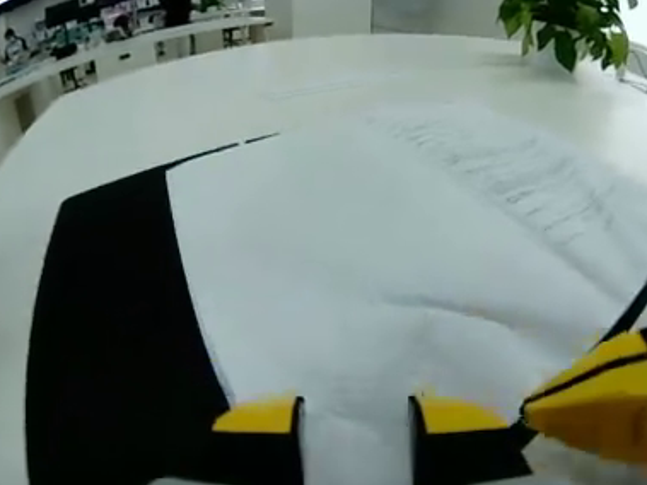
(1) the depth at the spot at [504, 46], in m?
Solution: Approx. 1.00 metres.
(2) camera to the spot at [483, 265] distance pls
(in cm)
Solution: Approx. 17 centimetres.
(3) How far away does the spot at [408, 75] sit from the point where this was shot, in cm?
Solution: Approx. 53 centimetres.
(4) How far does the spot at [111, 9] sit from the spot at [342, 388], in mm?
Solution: Approx. 5253 millimetres.
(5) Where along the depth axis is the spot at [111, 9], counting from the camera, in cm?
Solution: Approx. 334 centimetres.
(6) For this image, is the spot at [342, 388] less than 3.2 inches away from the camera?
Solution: No.
